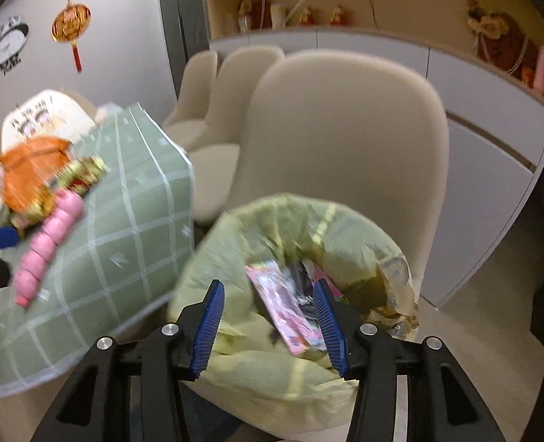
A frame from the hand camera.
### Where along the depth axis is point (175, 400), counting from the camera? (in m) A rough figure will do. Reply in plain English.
Along the camera's viewing axis, point (175, 400) is 0.04 m out.

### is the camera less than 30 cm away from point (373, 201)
no

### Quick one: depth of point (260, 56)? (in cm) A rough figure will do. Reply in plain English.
In this image, the depth of point (260, 56) is roughly 72 cm.

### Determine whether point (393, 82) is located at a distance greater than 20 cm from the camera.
yes

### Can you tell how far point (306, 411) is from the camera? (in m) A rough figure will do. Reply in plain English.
The distance between the lens and point (306, 411) is 0.14 m.

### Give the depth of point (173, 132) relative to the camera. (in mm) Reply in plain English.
The depth of point (173, 132) is 1179 mm.

